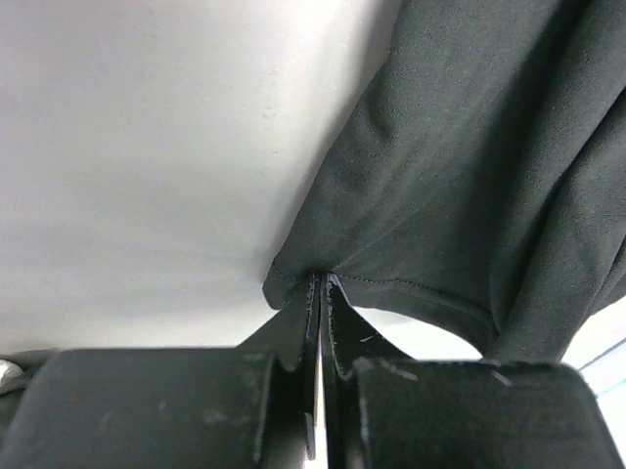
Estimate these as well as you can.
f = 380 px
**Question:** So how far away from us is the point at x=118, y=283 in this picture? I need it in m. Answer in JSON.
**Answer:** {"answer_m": 0.135}

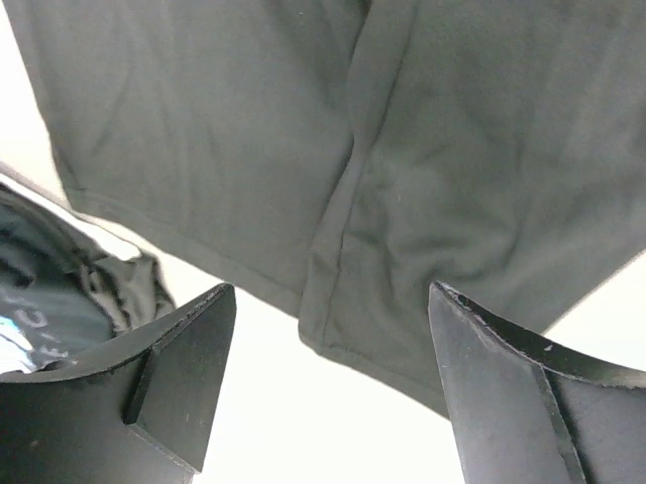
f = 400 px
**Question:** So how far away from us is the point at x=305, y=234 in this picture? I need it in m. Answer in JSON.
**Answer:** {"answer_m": 0.226}

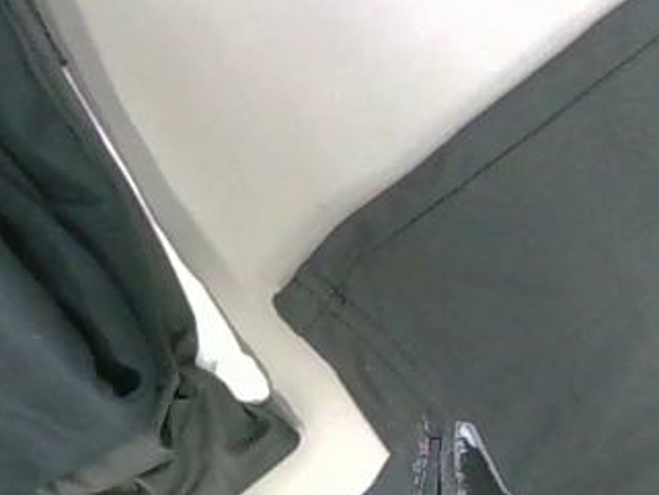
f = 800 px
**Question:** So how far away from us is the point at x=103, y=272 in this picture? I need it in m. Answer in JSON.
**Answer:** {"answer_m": 0.241}

